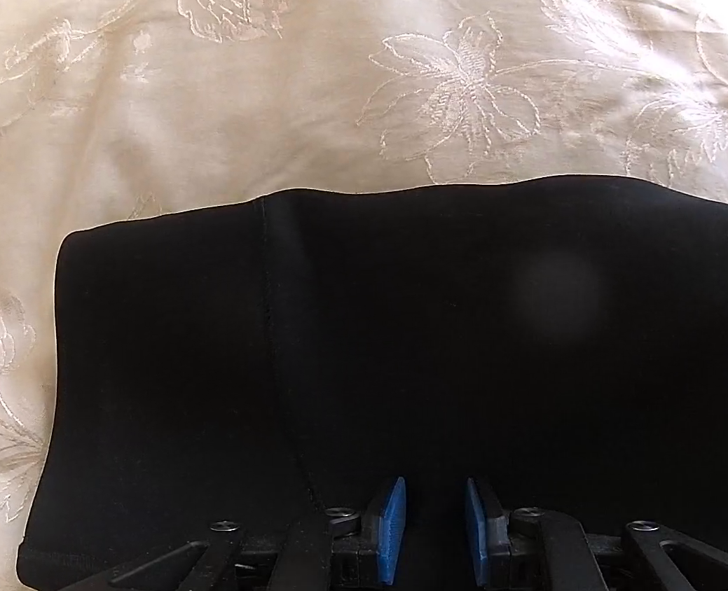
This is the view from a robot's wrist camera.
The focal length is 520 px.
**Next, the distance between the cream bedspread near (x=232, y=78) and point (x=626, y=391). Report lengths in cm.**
I get 18.1cm.

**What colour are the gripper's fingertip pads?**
The fingertip pads are blue.

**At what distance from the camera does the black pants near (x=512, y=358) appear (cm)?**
Somewhere near 13.5cm.

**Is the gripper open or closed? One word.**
Open

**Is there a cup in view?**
No, there is no cup in view.

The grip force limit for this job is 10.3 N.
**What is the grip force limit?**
10.3 N

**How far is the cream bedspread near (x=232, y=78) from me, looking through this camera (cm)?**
It's 19.2cm away.

